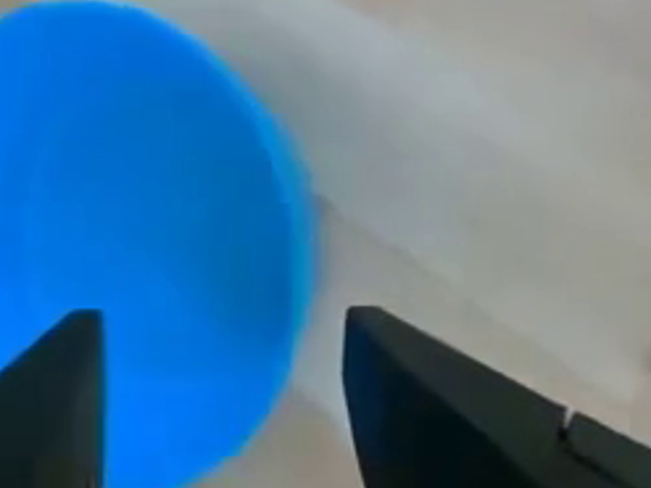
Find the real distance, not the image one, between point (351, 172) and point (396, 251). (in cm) 2.3 centimeters
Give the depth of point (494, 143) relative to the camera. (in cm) 20.8 centimeters
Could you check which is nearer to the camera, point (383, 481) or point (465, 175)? Point (383, 481)
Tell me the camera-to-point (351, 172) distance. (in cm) 22.1 centimeters
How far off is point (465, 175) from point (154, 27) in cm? 8.1 centimeters
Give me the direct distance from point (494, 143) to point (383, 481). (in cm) 12.6 centimeters
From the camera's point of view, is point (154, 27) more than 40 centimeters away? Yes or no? No
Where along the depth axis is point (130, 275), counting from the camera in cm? 24.1 centimeters
